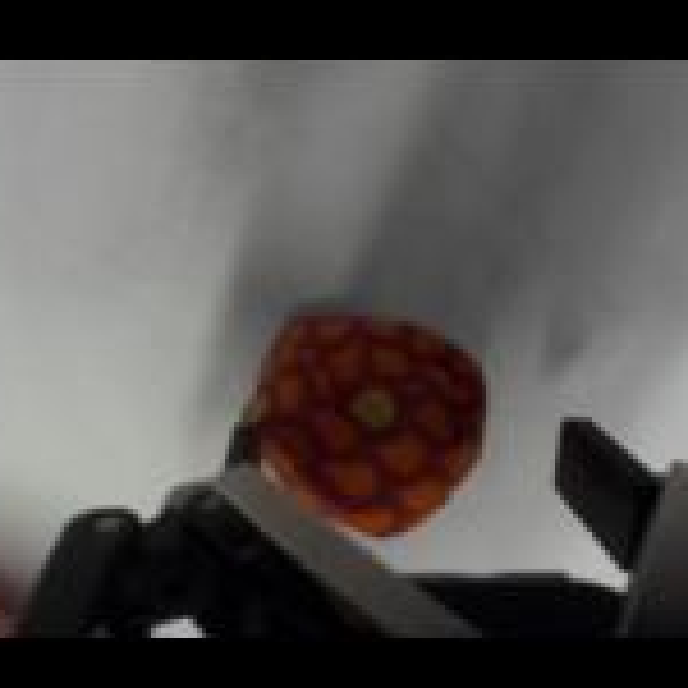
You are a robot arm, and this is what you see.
<question>Point x=626, y=350 — depth? Tell me briefly.</question>
<answer>From the viewpoint of this photo, point x=626, y=350 is 19.3cm away.</answer>
<question>What is the distance between the camera and point x=447, y=373? Tell me briefly.</question>
<answer>Point x=447, y=373 has a depth from the camera of 14.8cm.</answer>
<question>What's the z-distance of point x=249, y=199 from the camera? Tell me briefly.</question>
<answer>The distance from the camera to point x=249, y=199 is 17.1cm.</answer>
<question>how far apart point x=139, y=126 and point x=488, y=162
Answer in a sentence.</question>
<answer>The direct distance between point x=139, y=126 and point x=488, y=162 works out to 10.6cm.</answer>
<question>Point x=66, y=277 is how far from the camera? Tell me briefly.</question>
<answer>The camera's distance to point x=66, y=277 comes out to 17.2cm.</answer>
